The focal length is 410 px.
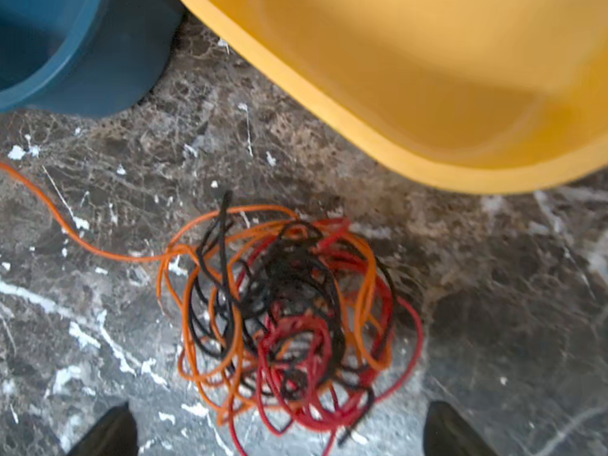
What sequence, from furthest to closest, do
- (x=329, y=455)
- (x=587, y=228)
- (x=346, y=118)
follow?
(x=329, y=455) → (x=587, y=228) → (x=346, y=118)

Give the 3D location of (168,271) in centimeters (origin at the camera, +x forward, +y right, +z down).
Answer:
(19.3, -6.5, 1.9)

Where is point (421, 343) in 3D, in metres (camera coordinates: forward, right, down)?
(0.170, 0.046, 0.043)

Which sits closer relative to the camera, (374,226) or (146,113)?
(374,226)

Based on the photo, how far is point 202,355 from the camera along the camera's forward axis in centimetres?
18.8

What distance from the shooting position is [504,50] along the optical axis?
0.157 m

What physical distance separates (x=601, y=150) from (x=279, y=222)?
0.377 feet

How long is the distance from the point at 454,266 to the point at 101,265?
0.164 metres

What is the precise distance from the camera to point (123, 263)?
7.78 inches

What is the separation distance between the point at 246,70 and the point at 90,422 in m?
0.178

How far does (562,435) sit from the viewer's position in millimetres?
161

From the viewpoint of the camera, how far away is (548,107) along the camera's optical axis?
15.2 centimetres

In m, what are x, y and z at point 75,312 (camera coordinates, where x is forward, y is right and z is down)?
(0.204, -0.116, 0.039)

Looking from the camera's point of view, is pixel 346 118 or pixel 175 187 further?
pixel 175 187

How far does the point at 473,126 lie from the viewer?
160 mm

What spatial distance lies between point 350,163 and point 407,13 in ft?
0.205

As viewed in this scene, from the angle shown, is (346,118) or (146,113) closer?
(346,118)

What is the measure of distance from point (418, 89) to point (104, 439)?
151mm

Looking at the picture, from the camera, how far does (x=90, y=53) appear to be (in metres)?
0.135

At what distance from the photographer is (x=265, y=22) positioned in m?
0.173

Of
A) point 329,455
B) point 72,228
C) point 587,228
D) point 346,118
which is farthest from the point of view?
point 72,228

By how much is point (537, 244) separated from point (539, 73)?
0.060 metres

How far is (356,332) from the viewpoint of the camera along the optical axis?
0.164 meters
